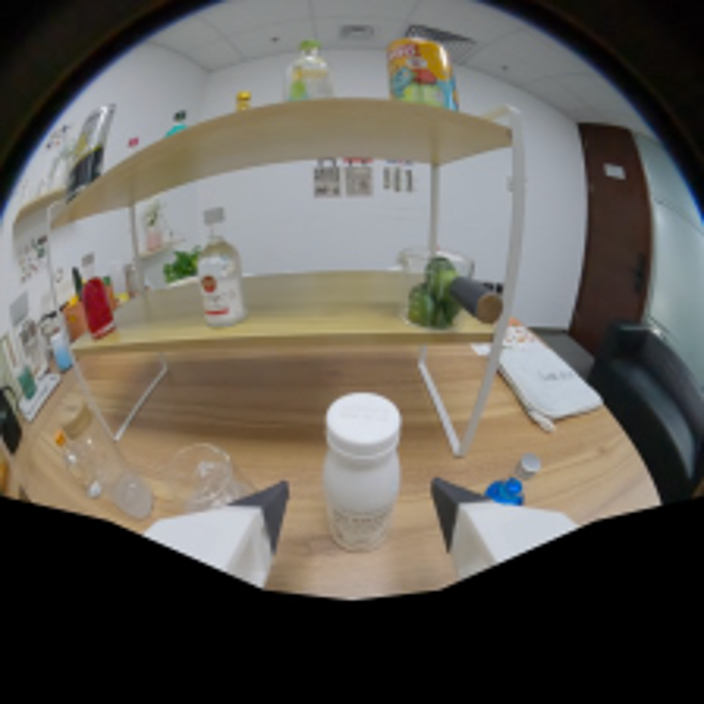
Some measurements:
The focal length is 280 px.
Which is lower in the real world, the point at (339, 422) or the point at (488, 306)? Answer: point at (339, 422)
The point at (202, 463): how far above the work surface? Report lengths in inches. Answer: 2.2
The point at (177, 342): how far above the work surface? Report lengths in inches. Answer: 6.2
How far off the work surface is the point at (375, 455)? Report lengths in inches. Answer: 5.5
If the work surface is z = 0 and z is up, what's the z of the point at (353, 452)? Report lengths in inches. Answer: 5.5
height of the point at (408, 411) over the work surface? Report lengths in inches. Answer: 0.0
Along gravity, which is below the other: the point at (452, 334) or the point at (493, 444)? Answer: point at (493, 444)
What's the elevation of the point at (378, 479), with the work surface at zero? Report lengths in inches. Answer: 4.6
